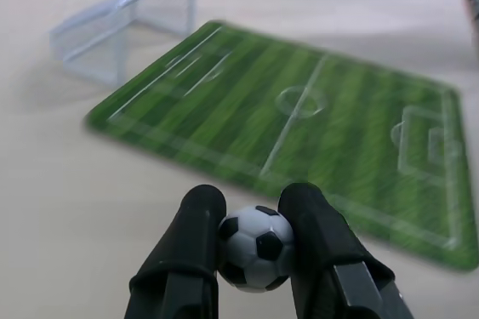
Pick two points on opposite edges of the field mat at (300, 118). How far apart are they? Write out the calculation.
Actual size ≈ 23.9 cm
Edge pixels: (153, 62), (470, 184)
Size in pixels = sqrt((470 - 153)^2 + (184 - 62)^2) = 340 px
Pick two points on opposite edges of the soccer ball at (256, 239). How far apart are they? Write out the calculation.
Actual size ≈ 2.1 cm
Edge pixels: (256, 207), (256, 292)
Size in pixels = 292 - 207 = 85 px
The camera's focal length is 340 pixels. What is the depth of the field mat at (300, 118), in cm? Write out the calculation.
Distance = focal length * actual size / size in pixels = 340 * 23.9 / 340 = 23.9 cm
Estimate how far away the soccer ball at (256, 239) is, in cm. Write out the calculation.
Distance = focal length * actual size / size in pixels = 340 * 2.1 / 85 = 8.4 cm
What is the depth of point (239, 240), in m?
0.079
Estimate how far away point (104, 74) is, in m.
0.258
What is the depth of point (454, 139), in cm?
22.6
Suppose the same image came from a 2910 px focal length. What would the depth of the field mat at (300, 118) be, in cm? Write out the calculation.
Distance = focal length * actual size / size in pixels = 2910 * 23.9 / 340 = 204.6 cm
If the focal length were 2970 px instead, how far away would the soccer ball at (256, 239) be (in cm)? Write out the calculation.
Distance = focal length * actual size / size in pixels = 2970 * 2.1 / 85 = 73.4 cm
